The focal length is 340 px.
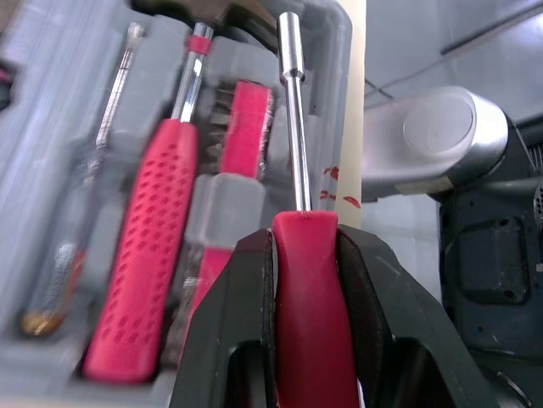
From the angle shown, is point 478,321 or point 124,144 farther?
point 478,321

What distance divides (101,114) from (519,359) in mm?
286

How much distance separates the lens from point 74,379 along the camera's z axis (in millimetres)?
107

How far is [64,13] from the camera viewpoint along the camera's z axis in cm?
13.3

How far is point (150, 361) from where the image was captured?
0.379 feet

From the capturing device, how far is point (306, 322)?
0.08 m

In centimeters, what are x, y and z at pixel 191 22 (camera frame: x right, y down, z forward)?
(-3.8, -8.5, 15.4)

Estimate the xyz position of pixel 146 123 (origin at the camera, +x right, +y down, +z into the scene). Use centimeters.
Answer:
(-5.2, -3.3, 13.5)

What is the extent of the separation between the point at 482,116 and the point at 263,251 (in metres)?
0.26

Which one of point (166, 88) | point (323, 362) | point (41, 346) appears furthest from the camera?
point (166, 88)

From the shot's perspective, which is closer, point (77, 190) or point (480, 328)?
point (77, 190)

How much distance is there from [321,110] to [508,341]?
8.00 inches

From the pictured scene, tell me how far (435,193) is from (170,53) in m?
0.25

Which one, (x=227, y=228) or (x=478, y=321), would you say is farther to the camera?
(x=478, y=321)

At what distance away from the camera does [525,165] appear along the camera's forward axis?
25.8cm

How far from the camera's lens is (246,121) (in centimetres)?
14.6

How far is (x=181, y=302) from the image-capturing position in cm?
12.6

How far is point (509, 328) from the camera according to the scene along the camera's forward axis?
0.22m

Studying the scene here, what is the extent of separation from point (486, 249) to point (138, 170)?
0.24 metres

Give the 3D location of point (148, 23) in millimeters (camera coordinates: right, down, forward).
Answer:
(-57, -82, 149)

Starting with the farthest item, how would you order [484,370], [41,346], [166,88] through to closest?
1. [484,370]
2. [166,88]
3. [41,346]

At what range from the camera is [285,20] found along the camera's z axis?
0.394 ft
